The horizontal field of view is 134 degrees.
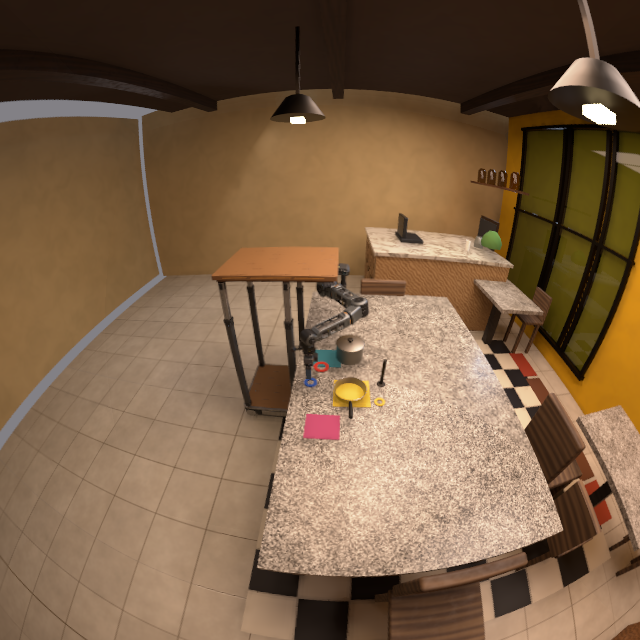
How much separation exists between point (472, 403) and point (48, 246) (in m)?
4.966

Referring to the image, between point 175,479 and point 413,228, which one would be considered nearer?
point 175,479

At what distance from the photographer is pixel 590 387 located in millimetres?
1850

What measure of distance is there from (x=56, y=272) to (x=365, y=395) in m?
4.305

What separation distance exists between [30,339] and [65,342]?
0.670m

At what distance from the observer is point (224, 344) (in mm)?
3141

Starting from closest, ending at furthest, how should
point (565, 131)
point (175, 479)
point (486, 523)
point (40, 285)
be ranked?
point (486, 523) → point (175, 479) → point (565, 131) → point (40, 285)

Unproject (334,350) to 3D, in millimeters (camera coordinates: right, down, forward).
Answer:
(95, 199, 1776)

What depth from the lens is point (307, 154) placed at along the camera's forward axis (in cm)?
386.7

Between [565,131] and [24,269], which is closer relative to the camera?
[565,131]

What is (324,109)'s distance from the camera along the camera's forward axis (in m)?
3.441

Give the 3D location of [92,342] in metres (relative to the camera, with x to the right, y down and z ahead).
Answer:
(-3.406, 0.337, 3.096)

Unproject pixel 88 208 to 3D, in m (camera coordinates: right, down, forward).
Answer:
(-3.695, -1.780, 3.002)

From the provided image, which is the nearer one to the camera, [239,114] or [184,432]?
[184,432]

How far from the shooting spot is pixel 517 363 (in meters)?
2.701

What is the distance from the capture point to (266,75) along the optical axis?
2379 millimetres

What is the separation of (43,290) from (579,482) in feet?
17.855

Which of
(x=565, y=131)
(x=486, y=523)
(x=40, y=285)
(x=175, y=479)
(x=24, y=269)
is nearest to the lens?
(x=486, y=523)

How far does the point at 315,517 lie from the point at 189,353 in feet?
8.633

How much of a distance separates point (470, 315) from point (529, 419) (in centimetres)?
159.1

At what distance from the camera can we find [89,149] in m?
2.645

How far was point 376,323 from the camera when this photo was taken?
2067 mm

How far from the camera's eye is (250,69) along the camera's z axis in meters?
2.123
